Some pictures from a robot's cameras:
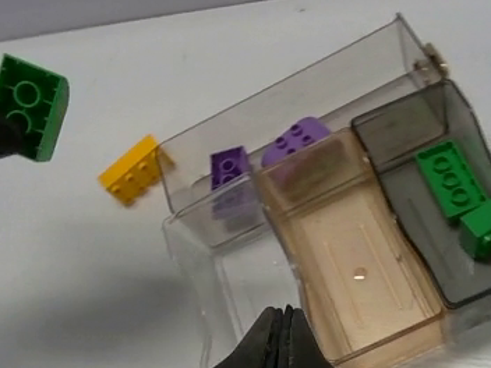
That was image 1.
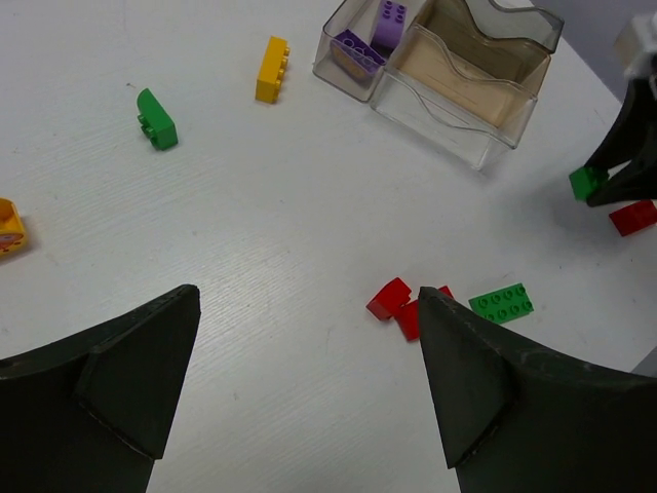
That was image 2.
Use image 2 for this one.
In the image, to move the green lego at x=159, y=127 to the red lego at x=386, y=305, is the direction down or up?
down
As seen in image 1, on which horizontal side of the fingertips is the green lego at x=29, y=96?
left
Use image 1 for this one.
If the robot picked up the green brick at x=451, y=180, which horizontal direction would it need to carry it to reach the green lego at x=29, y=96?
left
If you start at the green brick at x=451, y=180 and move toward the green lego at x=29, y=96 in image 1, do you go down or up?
up
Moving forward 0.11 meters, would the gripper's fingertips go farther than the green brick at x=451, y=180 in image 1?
nope
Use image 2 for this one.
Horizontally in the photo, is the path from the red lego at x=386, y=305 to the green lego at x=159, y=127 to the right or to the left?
left
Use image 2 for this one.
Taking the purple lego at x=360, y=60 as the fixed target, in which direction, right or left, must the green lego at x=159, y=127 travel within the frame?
right
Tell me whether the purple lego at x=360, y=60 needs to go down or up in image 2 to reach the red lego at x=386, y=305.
down
